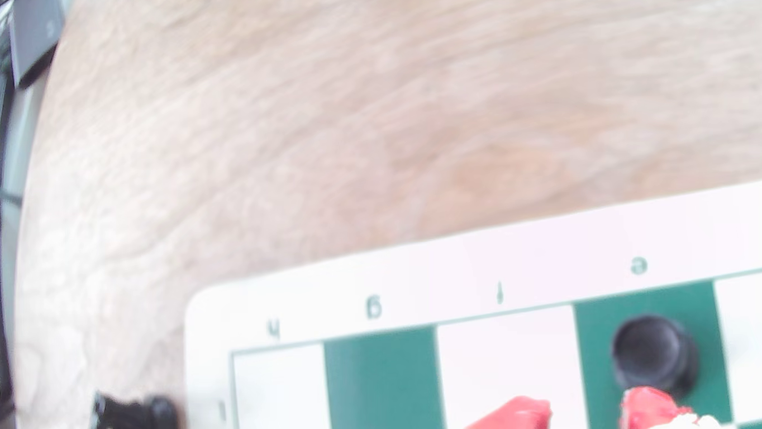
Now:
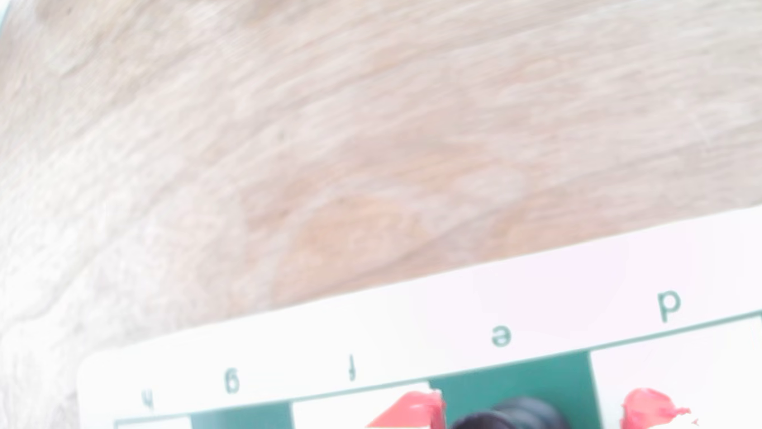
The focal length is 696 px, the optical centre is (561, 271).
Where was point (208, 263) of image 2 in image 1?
[350, 200]
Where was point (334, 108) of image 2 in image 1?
[481, 68]
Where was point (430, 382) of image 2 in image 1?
[575, 305]
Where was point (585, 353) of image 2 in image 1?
[710, 282]
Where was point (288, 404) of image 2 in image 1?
[433, 327]
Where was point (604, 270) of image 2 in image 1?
[726, 213]
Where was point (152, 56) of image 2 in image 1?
[277, 12]
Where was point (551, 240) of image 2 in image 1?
[682, 188]
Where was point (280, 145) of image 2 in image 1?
[427, 97]
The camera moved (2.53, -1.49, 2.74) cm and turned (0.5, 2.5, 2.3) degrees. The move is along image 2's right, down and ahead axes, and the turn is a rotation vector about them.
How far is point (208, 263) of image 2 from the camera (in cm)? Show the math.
In image 1: (350, 200)
Lens distortion: too large to triangulate
Estimated depth ≈ 17.1 cm
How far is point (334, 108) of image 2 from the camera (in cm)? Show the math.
In image 1: (481, 68)
Lens distortion: too large to triangulate
Estimated depth ≈ 17.3 cm
